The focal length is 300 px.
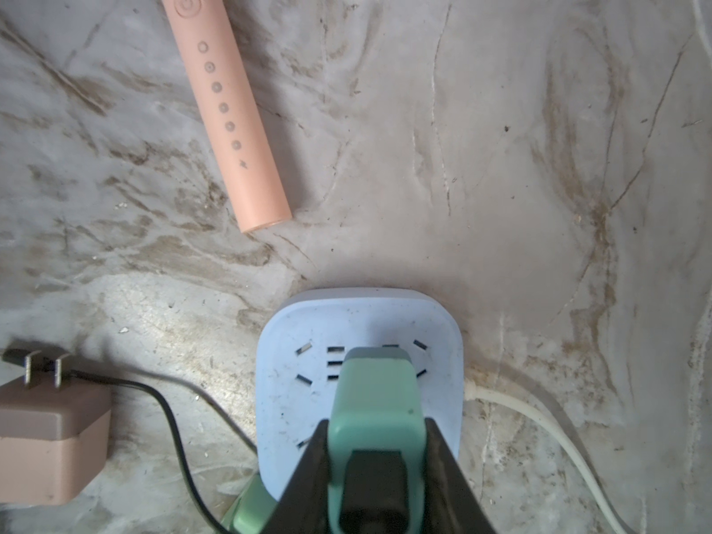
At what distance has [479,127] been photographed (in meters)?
0.157

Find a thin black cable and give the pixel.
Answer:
(170, 406)

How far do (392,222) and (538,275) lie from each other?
0.296ft

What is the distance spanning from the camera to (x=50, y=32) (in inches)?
5.79

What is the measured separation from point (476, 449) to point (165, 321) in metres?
0.188

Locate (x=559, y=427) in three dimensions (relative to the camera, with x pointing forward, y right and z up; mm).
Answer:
(175, 125, -92)

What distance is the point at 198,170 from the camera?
0.155 metres

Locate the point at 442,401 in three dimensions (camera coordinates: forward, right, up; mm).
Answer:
(140, 42, -60)

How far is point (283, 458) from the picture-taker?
14.1 centimetres

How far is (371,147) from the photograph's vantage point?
0.156 meters

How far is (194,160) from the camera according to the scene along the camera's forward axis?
0.154 m

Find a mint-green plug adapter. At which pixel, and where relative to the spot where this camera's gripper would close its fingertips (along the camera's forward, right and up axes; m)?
(375, 393), offset (-0.009, -0.002, 0.016)

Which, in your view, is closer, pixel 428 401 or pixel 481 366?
pixel 428 401

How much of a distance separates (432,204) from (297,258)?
7.8 cm

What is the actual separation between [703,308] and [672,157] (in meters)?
0.091

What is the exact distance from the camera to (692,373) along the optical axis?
177mm

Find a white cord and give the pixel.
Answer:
(535, 416)

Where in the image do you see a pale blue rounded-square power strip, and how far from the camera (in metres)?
(289,370), 0.136 metres

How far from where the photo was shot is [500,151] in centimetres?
15.8

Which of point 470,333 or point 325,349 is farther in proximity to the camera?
point 470,333

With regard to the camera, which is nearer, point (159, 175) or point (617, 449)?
point (159, 175)
